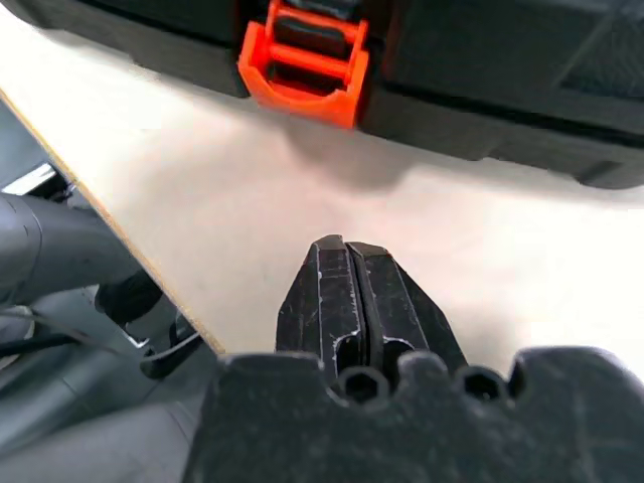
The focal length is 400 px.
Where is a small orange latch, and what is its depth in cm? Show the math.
Position in the image: (287, 93)
Edge pixels: (243, 47), (364, 76)
Apparent size = √((364 - 243)² + (76 - 47)²) = 124 px
Real size ≈ 2.9 cm
Depth = focal length × real size / apparent size = 400 × 2.9 / 124 = 9.4 cm
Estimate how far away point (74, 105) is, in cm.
13.0
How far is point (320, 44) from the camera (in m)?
0.095
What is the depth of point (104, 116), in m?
0.129
